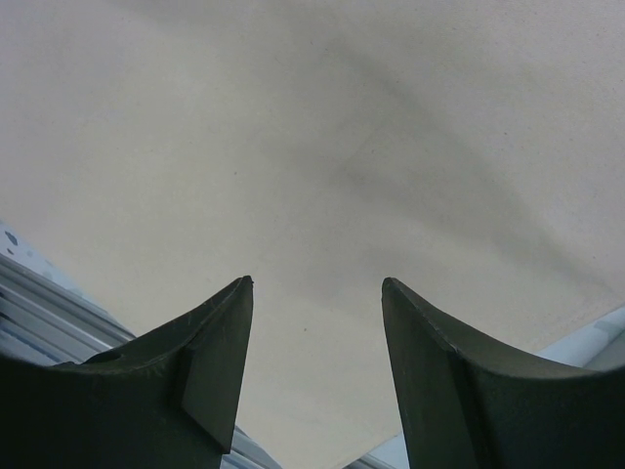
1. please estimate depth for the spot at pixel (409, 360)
The camera sees the spot at pixel (409, 360) at a depth of 10.5 centimetres.
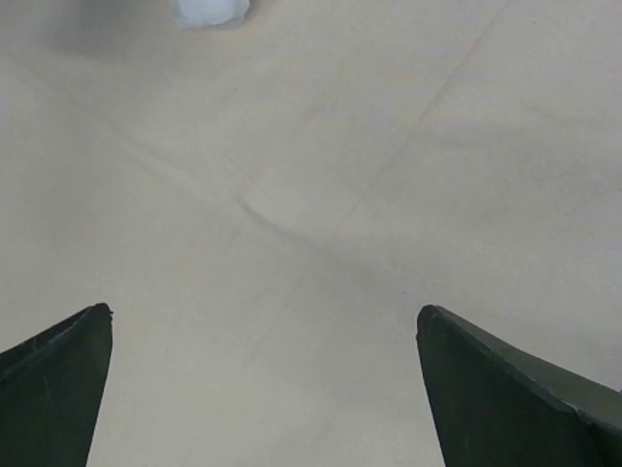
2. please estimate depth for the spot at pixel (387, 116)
The camera sees the spot at pixel (387, 116) at a depth of 27.7 centimetres.
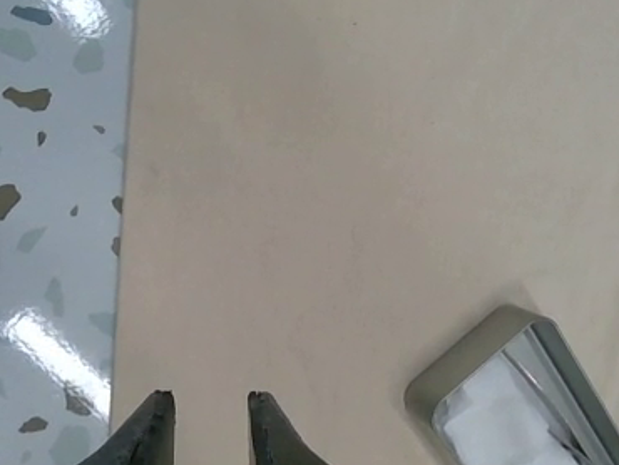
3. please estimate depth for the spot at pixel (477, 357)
The camera sees the spot at pixel (477, 357) at a depth of 35.0 centimetres.
